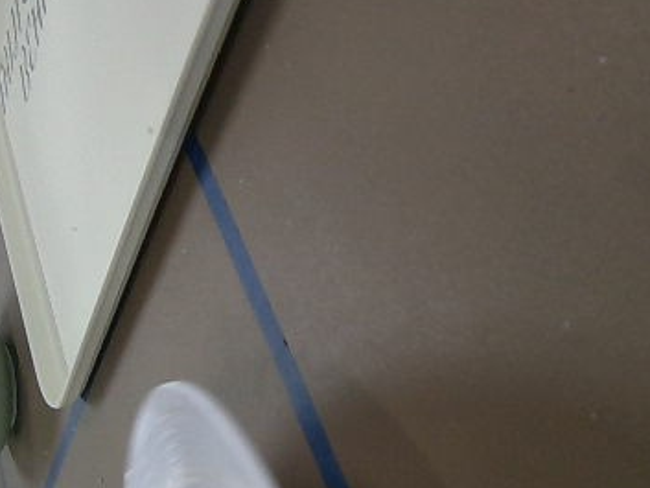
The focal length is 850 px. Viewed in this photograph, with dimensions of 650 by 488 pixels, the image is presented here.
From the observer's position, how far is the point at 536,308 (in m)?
0.172

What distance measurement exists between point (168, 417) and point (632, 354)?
153mm

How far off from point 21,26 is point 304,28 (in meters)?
0.312

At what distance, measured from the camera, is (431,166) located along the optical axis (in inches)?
7.81

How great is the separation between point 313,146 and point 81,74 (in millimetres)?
205

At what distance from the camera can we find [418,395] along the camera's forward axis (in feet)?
0.665

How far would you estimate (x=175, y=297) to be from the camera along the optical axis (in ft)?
1.060

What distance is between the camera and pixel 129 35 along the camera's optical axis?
1.150 feet

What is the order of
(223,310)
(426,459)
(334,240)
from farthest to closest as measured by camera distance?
(223,310) → (334,240) → (426,459)

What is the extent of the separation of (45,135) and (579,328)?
0.368m

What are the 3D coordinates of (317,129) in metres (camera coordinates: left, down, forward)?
(0.002, -0.032, 0.238)

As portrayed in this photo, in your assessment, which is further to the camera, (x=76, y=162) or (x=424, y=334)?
(x=76, y=162)

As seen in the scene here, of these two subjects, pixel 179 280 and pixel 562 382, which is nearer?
pixel 562 382

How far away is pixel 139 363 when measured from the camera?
1.172ft

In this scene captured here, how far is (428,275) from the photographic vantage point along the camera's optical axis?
7.85 inches

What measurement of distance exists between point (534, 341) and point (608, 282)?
0.022 metres

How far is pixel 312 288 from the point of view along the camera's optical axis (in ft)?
0.792

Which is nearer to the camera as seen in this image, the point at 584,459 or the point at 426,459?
the point at 584,459

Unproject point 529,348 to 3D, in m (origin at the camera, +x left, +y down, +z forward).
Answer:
(-0.041, 0.021, 0.173)

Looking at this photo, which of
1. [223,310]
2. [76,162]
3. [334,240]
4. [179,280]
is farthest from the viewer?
[76,162]

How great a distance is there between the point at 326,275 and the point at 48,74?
279 mm

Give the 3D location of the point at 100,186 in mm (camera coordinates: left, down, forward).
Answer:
(103, -26, 388)

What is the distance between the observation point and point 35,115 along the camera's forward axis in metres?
0.474
